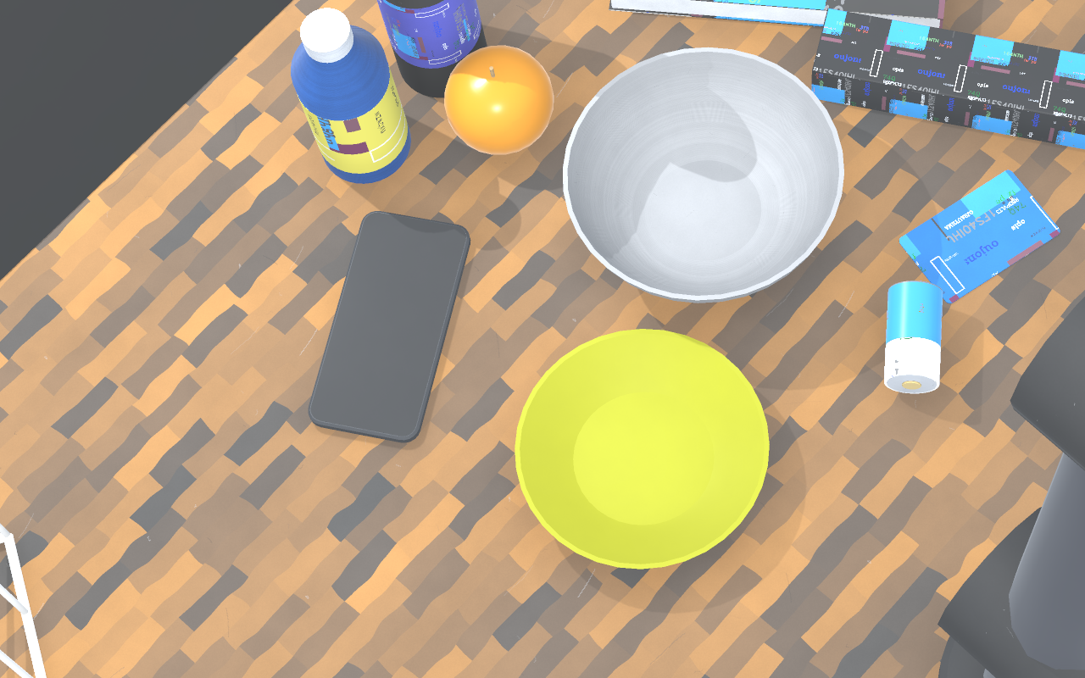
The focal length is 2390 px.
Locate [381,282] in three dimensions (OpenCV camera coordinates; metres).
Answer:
(-0.102, -0.036, 1.506)

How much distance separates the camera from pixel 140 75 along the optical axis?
2.010 m

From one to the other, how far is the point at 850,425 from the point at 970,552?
0.105 meters

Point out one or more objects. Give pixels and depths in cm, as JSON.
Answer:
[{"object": "phone", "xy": [390, 326], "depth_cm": 149.4}, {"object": "bowl", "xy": [703, 175], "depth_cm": 151.7}]

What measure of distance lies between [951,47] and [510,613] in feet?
1.469

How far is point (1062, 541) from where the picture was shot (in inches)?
42.37

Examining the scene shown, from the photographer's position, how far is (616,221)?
149.9 cm

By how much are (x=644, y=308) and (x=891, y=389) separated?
161mm

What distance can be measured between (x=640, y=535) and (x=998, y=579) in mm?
276

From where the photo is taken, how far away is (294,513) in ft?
4.796

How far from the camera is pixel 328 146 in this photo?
150.3cm

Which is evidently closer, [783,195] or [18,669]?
[18,669]

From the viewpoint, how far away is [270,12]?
210.7 centimetres

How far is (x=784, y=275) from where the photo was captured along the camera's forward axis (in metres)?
1.425

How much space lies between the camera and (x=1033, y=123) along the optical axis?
1488 millimetres

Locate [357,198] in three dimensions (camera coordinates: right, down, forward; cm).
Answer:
(-11.9, -9.0, 153.9)

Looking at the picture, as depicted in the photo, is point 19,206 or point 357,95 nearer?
point 357,95
